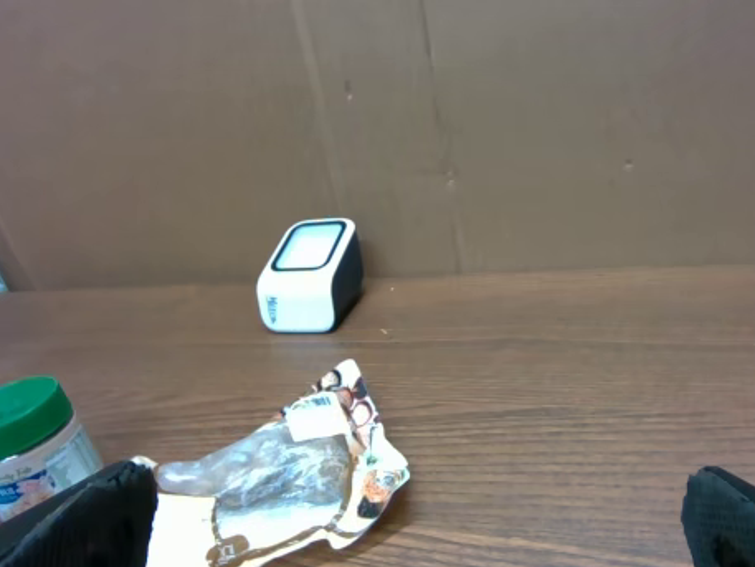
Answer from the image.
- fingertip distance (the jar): 36.5 centimeters.
